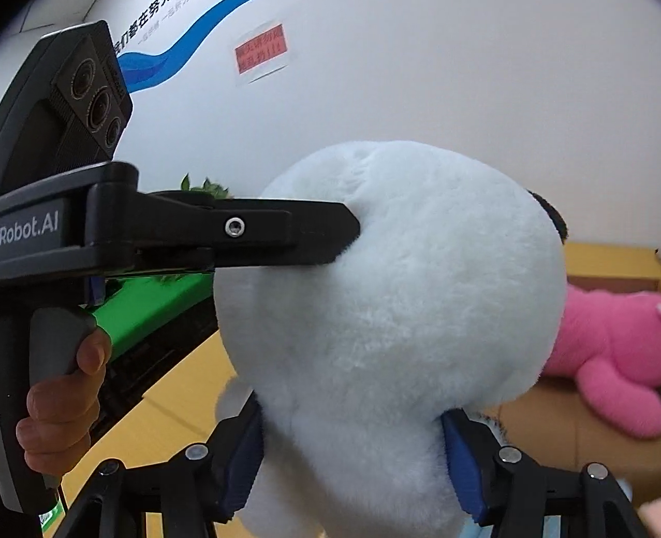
- how far is it the point at (546, 132) to the point at (345, 437)
Use metres.
- 0.916 m
- how far is it the point at (582, 141) to the point at (562, 90)
Use metres.
- 0.151 m
- how far is it the point at (143, 443) to the point at (393, 423)
Use metres.
- 0.485 m
- What's the range from the camera to the point at (546, 132), in metres?
- 0.664 m
